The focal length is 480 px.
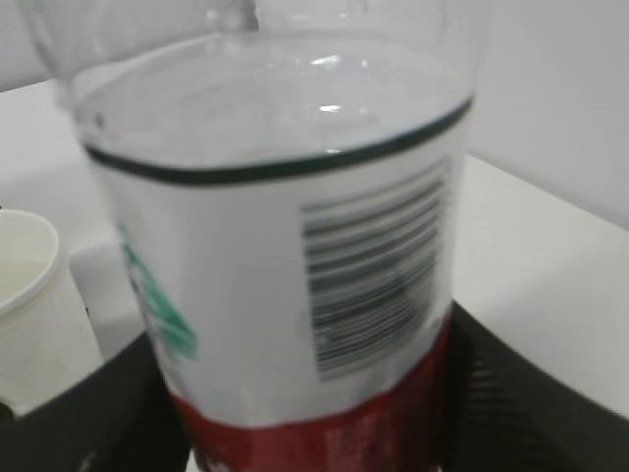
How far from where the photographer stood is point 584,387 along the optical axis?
0.205 m

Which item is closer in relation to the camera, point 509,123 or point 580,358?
point 580,358

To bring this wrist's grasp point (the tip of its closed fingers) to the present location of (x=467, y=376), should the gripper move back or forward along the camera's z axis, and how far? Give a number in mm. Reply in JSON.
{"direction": "back", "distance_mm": 37}

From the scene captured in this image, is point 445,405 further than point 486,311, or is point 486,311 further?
point 486,311

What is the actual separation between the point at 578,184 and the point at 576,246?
2.01 inches

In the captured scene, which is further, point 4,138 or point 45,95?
point 45,95

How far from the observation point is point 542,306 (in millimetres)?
244

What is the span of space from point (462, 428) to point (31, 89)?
2.261ft

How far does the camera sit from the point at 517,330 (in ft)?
0.766

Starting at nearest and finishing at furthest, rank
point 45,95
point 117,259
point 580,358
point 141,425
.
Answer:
1. point 141,425
2. point 580,358
3. point 117,259
4. point 45,95

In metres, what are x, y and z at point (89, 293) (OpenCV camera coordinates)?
(-0.133, 0.044, 0.285)

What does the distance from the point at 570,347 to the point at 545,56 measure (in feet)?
0.579

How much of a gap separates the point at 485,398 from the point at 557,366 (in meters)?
0.165

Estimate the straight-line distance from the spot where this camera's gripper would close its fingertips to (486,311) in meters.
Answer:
0.153

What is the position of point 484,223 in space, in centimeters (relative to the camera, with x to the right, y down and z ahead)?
(10.5, 0.3, 30.5)

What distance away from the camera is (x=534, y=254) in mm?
277

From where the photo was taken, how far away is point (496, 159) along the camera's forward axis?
0.359 metres

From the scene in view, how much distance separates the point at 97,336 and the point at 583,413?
24.4 centimetres

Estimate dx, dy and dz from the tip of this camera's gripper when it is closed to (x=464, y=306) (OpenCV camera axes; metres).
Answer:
(0.077, 0.020, 0.129)

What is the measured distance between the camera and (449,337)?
94 millimetres

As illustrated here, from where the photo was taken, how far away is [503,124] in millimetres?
342

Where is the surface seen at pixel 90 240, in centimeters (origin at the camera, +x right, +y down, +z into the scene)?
(-15.4, 1.5, 33.0)

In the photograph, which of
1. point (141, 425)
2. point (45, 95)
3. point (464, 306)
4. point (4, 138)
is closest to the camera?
point (141, 425)

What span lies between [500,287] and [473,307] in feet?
0.072

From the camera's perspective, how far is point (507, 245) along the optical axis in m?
0.285

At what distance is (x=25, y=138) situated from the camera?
48.7 centimetres

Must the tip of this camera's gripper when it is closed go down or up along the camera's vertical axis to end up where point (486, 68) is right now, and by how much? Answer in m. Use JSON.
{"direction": "up", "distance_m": 0.130}
